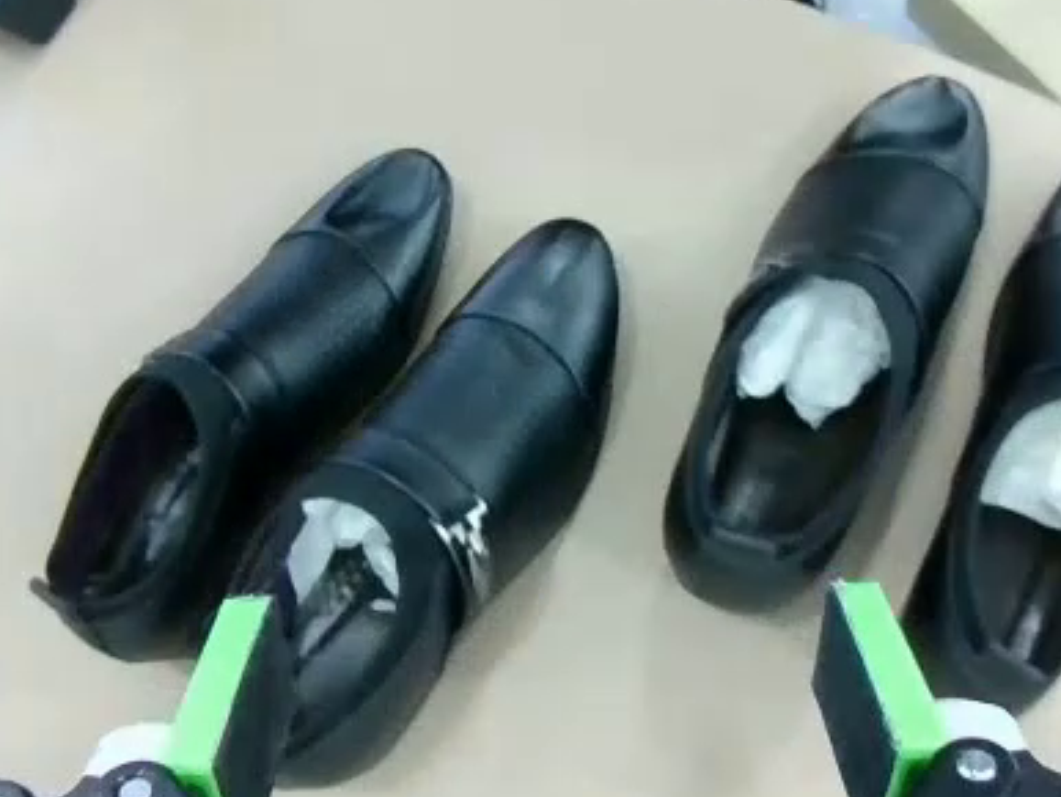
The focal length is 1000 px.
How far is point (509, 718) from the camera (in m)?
0.405
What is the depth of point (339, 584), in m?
0.376
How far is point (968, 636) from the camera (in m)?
0.308
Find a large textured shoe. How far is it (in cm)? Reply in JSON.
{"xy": [823, 355], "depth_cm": 38.4}
